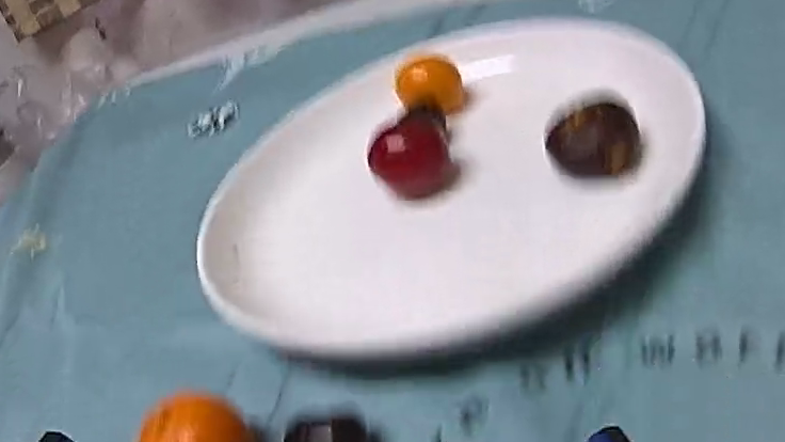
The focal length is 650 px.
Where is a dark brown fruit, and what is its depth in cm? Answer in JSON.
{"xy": [594, 139], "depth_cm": 26.9}
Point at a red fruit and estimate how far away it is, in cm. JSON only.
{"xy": [407, 156], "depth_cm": 31.3}
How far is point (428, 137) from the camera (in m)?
0.314
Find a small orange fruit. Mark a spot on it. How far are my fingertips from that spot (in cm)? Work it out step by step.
Where the fingertips would meet: at (343, 437), depth ≈ 12.9 cm
Small orange fruit: at (428, 81), depth ≈ 36.6 cm
Forward = object depth - fingertip depth = 36.6 - 12.9 = 23.7 cm
Right of the fingertips ≈ 5.1 cm
Down from the fingertips ≈ -13.8 cm
Total distance = √(forward² + right² + down²) = √(23.7² + 5.1² + (-13.8)²) = 27.9 cm
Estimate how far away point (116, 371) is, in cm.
34.0
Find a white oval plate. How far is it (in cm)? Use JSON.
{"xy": [347, 285], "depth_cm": 30.4}
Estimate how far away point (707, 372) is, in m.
0.189
